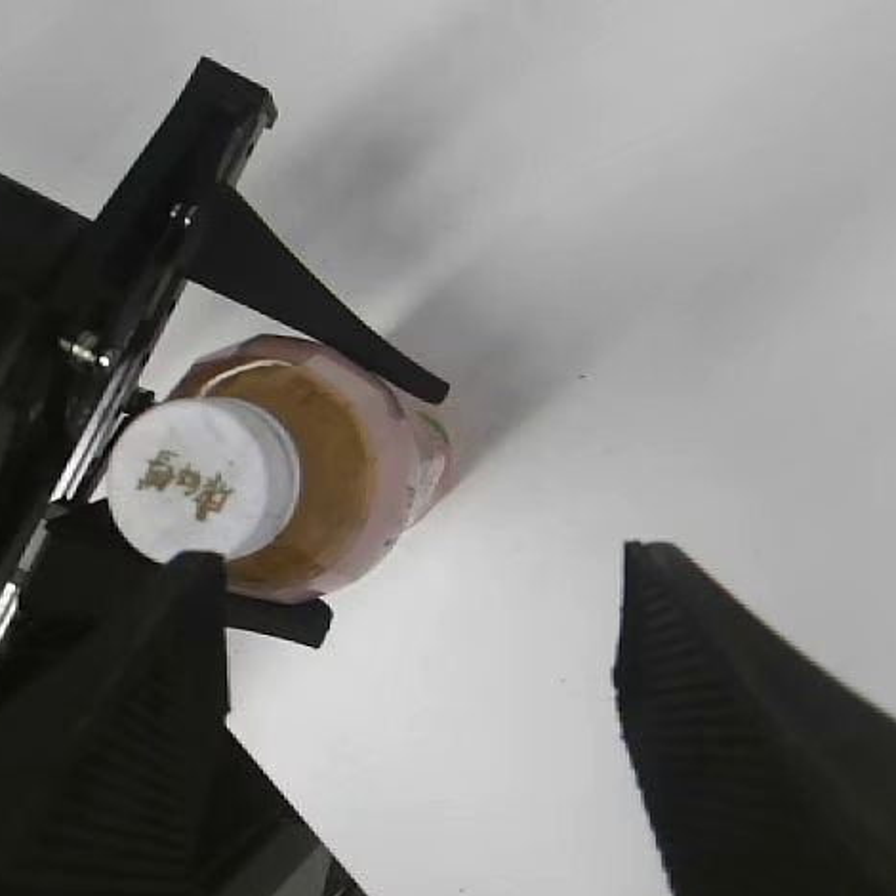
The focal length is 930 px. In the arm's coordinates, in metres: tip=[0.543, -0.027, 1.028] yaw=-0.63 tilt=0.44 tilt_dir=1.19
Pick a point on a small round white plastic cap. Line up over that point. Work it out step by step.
Small round white plastic cap: pixel (204, 483)
Going straight down, the gripper lands at: (486, 485)
Error right in the image ≈ -0.043 m
Error up in the image ≈ 0.015 m
Image right, in the arm's axes = (cos(yaw), sin(yaw)) = (cos(-0.63), sin(-0.63)) = (0.808, -0.589)
Image up, in the arm's axes = (-sin(yaw), cos(yaw)) = (0.589, 0.808)
Move = error right * image right + error up * image up = -0.043 * (0.808, -0.589) + 0.015 * (0.589, 0.808) = (-0.026, 0.037) m
Target = tip + move = (0.543, -0.027) + (-0.026, 0.037) = (0.517, 0.010) m
Length of the move = sqrt((-0.026)^2 + 0.037^2) = 0.045 m
Lined up before the move (within 0.02 m)? 0.045 >= 0.02, so no
